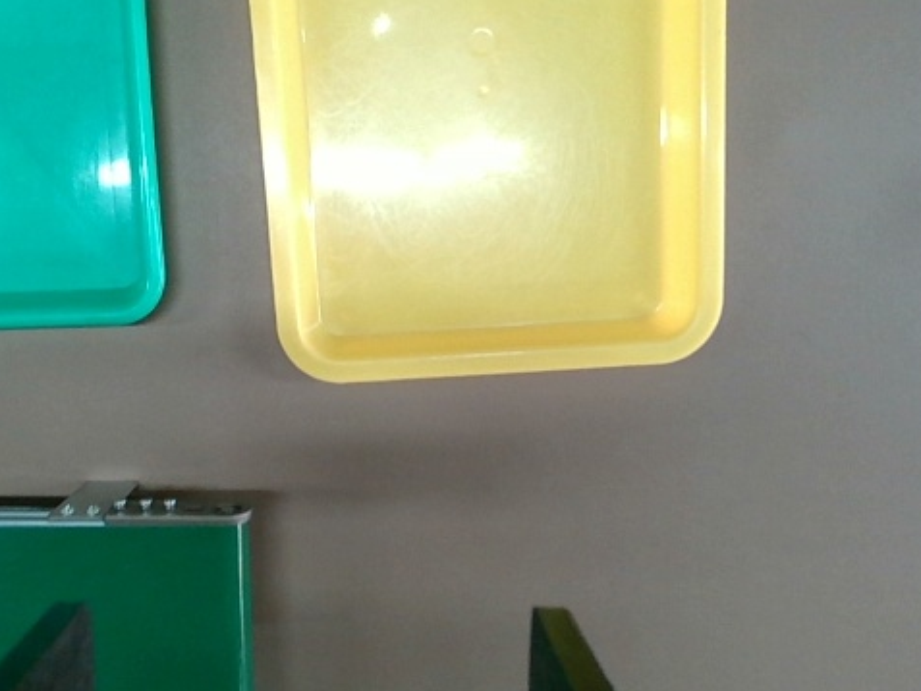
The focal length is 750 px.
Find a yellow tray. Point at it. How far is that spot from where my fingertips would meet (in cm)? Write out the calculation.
Where the fingertips would meet: at (318, 626), depth ≈ 16.4 cm
Yellow tray: at (489, 62), depth ≈ 44.4 cm
Forward = object depth - fingertip depth = 44.4 - 16.4 = 28.0 cm
Right of the fingertips ≈ 8.3 cm
Down from the fingertips ≈ -23.4 cm
Distance = sqrt(forward^2 + right^2 + down^2) = sqrt(28.0^2 + 8.3^2 + (-23.4)^2) = 37.4 cm
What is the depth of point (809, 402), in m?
0.474
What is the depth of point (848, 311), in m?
0.464
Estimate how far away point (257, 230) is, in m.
0.462
